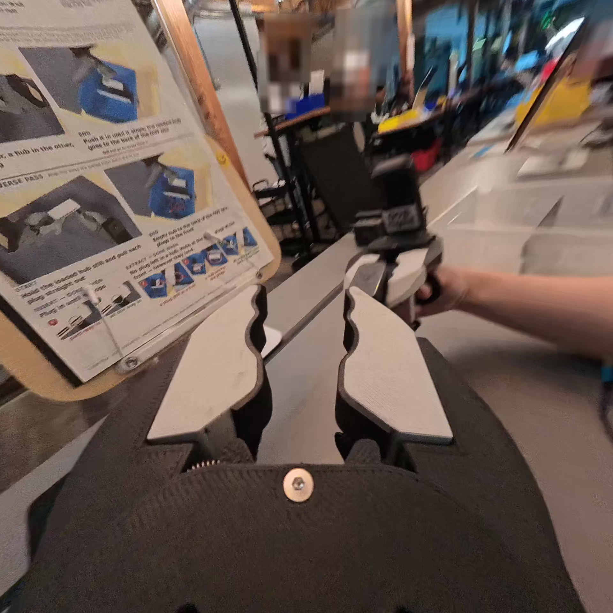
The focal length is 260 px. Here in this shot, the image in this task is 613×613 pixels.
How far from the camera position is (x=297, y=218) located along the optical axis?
2.09m

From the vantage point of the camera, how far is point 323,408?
331 millimetres

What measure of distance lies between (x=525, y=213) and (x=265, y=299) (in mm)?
626

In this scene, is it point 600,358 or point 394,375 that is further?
point 600,358

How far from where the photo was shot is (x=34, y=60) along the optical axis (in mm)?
259

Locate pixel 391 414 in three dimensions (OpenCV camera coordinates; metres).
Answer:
(0.022, 0.028, 0.067)

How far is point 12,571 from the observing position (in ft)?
0.88

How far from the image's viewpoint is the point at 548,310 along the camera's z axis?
0.860ft

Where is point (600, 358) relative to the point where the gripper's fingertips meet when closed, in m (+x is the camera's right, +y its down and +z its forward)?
(0.325, 0.066, 0.140)

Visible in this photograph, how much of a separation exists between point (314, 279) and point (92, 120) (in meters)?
0.45

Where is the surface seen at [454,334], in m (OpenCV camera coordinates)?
(0.216, 0.041, 0.375)

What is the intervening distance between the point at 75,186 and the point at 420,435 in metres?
0.38

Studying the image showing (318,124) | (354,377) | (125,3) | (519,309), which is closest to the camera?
(354,377)

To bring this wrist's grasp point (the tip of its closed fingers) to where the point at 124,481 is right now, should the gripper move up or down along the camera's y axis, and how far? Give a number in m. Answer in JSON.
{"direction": "down", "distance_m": 0.046}

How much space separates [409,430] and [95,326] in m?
0.33

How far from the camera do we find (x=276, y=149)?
72.03 inches

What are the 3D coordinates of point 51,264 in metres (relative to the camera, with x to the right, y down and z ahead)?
(-0.258, -0.043, 0.260)

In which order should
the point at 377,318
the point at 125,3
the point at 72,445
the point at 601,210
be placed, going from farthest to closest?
the point at 601,210 > the point at 72,445 > the point at 125,3 > the point at 377,318

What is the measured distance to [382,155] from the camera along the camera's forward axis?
4315 millimetres

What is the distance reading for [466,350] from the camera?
1.138ft

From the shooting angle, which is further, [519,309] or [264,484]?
[519,309]

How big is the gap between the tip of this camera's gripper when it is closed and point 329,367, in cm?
26.6

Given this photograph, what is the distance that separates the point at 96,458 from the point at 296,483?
4.6cm

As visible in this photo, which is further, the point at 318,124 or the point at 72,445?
the point at 318,124

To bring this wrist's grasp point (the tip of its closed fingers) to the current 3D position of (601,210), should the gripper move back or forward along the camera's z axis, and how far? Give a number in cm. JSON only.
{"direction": "forward", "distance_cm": 29.2}

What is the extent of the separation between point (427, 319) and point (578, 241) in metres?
0.20

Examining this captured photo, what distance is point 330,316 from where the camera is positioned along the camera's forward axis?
491 mm
